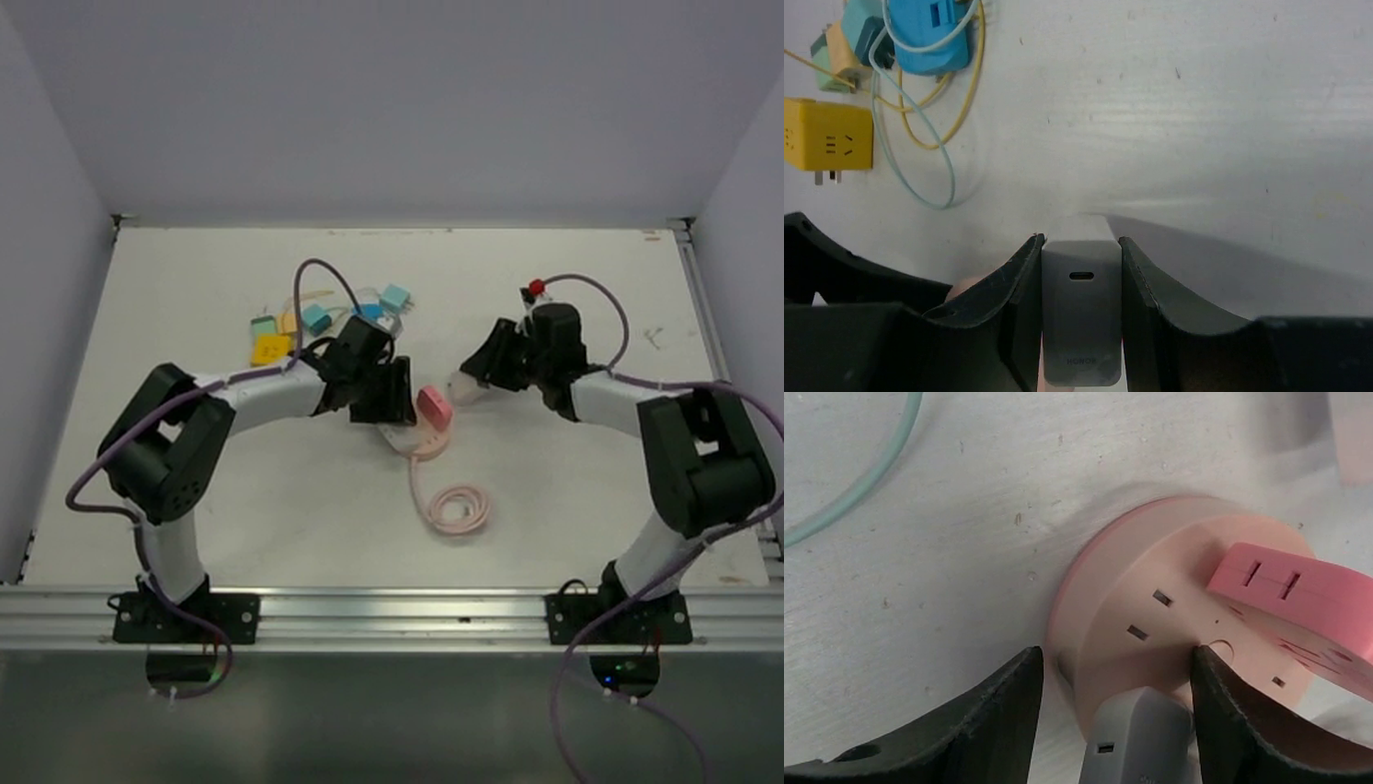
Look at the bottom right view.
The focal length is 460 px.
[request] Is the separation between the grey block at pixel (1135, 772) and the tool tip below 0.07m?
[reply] yes
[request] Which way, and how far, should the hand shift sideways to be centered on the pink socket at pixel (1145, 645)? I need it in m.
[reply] right by 0.009m
